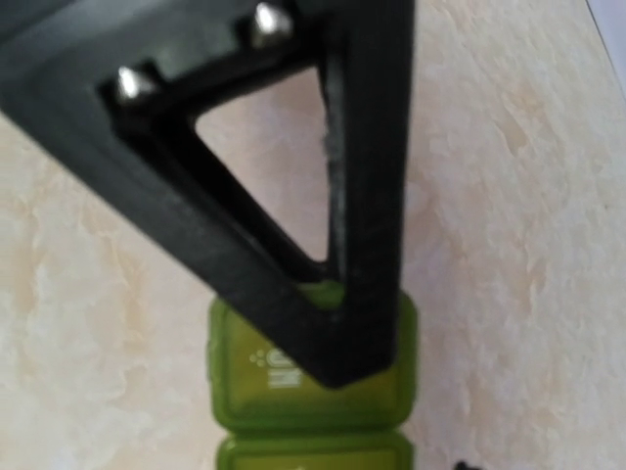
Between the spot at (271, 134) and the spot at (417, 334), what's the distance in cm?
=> 20.8
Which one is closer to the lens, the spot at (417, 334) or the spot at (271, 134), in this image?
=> spot at (417, 334)
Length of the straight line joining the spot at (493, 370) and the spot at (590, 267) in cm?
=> 13.4
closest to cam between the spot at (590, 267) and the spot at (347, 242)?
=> spot at (347, 242)
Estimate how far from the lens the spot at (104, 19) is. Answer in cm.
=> 6.1
